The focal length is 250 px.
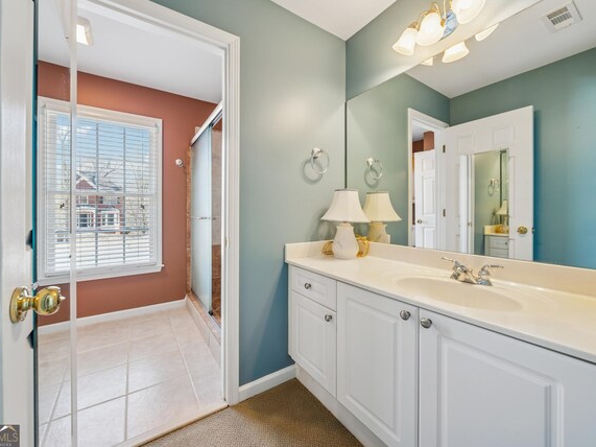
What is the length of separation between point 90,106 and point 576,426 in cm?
361

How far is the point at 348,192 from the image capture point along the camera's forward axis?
172cm

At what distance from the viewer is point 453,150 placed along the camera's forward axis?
4.76 feet

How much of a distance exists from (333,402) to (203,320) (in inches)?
56.1

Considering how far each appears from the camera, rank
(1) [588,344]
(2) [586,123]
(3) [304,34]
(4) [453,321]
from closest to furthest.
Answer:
(1) [588,344], (4) [453,321], (2) [586,123], (3) [304,34]

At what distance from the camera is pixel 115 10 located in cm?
115

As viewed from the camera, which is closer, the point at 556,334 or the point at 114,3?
the point at 556,334

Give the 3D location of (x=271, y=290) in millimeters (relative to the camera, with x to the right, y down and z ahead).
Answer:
(-174, 438, 1633)

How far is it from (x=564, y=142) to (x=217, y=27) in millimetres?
1748

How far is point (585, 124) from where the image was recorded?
1.03 m

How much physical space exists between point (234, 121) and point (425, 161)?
118cm

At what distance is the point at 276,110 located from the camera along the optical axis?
63.8 inches

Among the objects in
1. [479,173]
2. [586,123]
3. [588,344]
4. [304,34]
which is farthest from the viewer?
[304,34]

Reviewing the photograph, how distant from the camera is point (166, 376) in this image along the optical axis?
5.65 ft

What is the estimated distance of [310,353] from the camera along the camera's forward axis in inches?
58.9

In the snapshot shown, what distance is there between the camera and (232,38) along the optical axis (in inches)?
56.0

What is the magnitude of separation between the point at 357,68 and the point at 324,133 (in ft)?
1.78

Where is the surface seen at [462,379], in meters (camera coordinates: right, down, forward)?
(0.52, 0.50, 0.83)

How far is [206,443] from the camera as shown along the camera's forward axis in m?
1.23

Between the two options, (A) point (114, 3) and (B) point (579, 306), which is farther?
(A) point (114, 3)

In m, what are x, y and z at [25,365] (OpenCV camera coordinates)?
(-0.64, 0.33, 0.56)

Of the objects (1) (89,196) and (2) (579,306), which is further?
(1) (89,196)

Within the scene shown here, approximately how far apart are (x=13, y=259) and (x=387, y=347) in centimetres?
118
